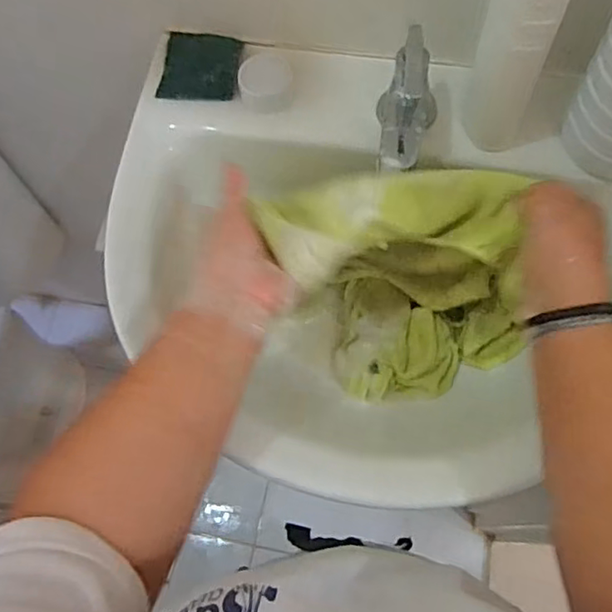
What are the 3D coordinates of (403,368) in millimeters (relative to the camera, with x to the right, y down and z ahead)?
(87, 56, 518)

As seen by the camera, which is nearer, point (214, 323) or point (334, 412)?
point (214, 323)

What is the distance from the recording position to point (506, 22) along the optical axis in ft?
1.29

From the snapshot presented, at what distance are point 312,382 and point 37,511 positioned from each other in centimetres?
27.2

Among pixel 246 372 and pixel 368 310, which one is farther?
pixel 368 310

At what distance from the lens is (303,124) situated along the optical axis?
52.1cm

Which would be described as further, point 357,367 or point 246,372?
point 357,367

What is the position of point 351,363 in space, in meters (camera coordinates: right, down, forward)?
(0.041, 0.053, 0.532)

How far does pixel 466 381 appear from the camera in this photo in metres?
0.52

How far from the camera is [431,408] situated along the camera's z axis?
52.7cm

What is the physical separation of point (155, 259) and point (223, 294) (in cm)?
15.3

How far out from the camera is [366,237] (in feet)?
1.36

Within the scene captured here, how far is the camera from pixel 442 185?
15.93 inches

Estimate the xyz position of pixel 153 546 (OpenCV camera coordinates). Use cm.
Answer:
(-8.5, 13.4, 32.6)

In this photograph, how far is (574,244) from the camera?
1.140ft

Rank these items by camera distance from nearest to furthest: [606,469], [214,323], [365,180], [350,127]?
1. [606,469]
2. [214,323]
3. [365,180]
4. [350,127]

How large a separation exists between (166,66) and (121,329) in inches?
9.95

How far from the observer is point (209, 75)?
0.52m

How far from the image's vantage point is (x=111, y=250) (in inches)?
19.27

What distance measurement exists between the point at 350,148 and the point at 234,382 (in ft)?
0.82

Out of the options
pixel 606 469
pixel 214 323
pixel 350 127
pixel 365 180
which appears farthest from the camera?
pixel 350 127

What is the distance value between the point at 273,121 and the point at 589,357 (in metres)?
0.33

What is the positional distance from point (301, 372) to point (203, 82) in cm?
27.6
